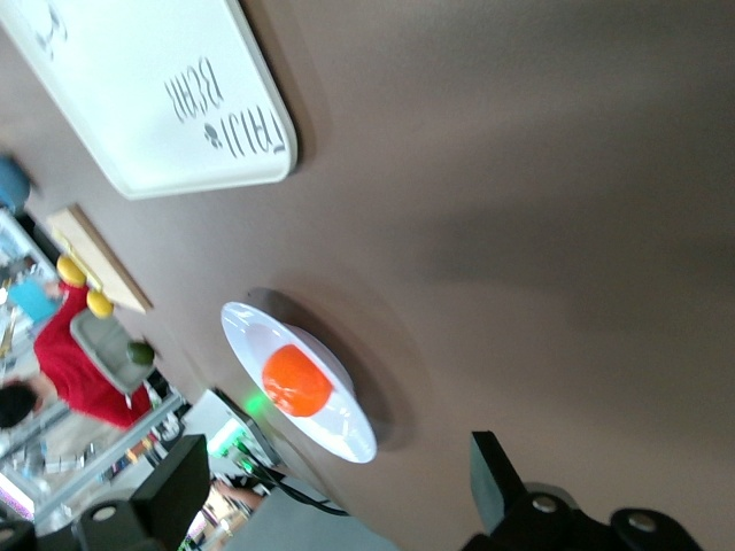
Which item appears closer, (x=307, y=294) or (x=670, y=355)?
(x=670, y=355)

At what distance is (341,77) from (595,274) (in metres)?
0.15

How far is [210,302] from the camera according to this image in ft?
1.98

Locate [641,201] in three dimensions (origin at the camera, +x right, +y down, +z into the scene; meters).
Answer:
(0.101, -0.028, 0.165)

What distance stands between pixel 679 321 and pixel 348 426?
1.135 ft

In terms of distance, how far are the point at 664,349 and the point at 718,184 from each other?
0.08m

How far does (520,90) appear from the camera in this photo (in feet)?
0.56

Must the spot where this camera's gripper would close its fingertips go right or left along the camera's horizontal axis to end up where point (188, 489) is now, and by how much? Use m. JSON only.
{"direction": "left", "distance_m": 0.043}

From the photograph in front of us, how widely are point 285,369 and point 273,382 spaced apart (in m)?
0.02

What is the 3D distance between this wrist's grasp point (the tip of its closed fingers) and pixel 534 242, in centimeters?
12.4

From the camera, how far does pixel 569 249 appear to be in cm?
19.7

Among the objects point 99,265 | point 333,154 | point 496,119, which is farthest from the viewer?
point 99,265

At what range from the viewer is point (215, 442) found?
89.9cm

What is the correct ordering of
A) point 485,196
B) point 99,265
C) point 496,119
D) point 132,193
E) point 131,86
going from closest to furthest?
1. point 496,119
2. point 485,196
3. point 131,86
4. point 132,193
5. point 99,265

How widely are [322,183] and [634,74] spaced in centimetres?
18.4

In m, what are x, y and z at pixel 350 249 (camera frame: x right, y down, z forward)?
(-0.013, -0.019, 0.309)

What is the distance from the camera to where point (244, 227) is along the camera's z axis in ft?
1.31

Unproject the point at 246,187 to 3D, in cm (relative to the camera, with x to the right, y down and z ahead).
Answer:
(-9.8, -7.1, 35.3)

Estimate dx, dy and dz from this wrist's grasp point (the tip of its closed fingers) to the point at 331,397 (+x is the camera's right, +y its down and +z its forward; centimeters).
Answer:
(-3.1, 6.8, 30.9)

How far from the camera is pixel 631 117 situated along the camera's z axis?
0.15m

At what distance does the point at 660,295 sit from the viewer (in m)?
0.18

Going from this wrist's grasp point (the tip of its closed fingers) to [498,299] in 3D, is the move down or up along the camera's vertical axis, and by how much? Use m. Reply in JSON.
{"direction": "up", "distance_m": 0.048}

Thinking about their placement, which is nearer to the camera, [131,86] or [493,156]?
[493,156]

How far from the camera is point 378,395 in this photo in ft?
1.39

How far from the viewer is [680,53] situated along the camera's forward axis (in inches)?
5.23

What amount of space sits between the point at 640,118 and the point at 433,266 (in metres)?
0.14

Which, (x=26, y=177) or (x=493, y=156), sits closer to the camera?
(x=493, y=156)
